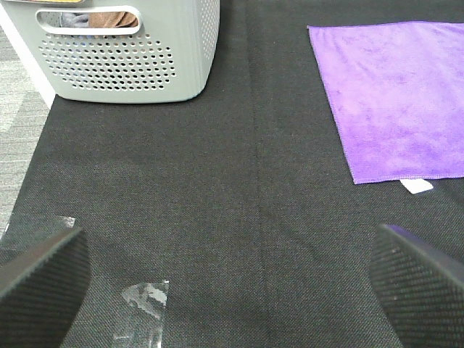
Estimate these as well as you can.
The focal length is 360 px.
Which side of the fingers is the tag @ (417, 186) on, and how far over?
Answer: 21.9 cm right
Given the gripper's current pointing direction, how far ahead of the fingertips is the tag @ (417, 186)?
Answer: 27.2 cm
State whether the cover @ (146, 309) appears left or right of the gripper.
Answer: Left
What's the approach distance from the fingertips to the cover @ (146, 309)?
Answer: 15.9 cm
